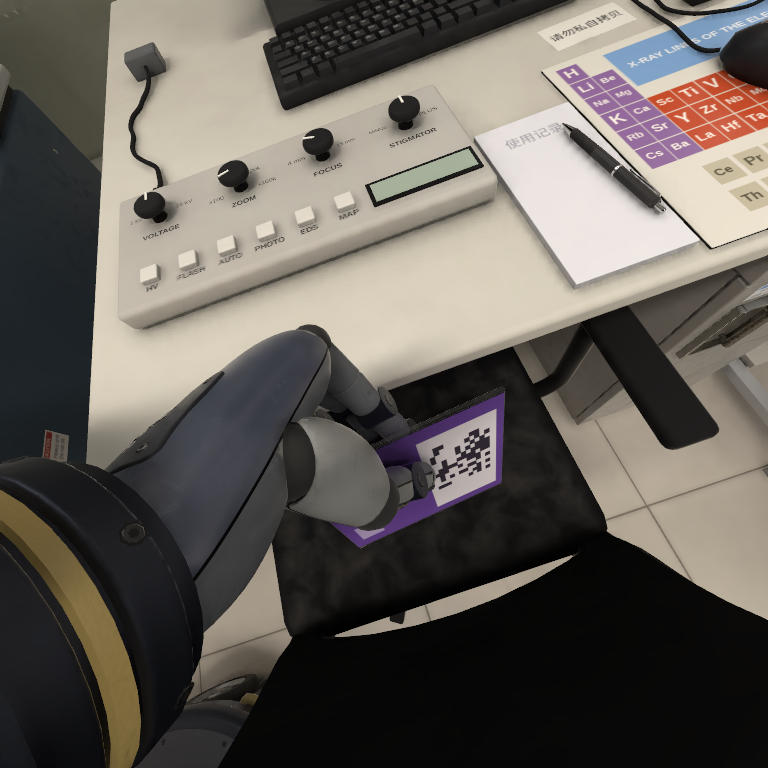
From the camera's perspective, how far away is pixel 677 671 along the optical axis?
0.21 metres

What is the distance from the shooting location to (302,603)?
478 millimetres

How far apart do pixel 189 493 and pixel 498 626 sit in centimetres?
38.8

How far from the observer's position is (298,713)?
29.5cm

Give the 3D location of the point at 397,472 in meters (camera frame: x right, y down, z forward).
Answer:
(0.006, 0.037, 0.149)

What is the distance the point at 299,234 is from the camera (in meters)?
0.33

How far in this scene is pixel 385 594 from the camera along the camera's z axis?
46.8 cm

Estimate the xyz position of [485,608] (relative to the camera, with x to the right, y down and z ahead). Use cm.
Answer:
(12.0, 26.5, 41.8)

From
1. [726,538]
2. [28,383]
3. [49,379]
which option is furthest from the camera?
[726,538]

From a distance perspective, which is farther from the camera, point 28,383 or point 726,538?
point 726,538

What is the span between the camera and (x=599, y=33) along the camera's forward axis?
41.8cm

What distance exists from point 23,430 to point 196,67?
0.61 metres

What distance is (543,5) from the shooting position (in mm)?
443

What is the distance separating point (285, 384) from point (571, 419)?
1.05 m

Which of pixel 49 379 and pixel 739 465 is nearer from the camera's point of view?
pixel 49 379

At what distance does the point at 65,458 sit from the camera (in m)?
0.57

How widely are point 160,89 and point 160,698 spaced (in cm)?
75.8

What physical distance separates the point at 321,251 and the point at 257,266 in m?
0.06

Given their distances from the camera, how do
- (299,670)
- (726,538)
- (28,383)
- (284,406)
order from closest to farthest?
(284,406) → (299,670) → (28,383) → (726,538)

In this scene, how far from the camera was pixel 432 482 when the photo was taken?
0.18 m

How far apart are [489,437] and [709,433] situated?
300mm

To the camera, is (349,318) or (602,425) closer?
(349,318)

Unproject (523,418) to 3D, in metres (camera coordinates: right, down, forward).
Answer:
(0.207, 0.051, 0.524)
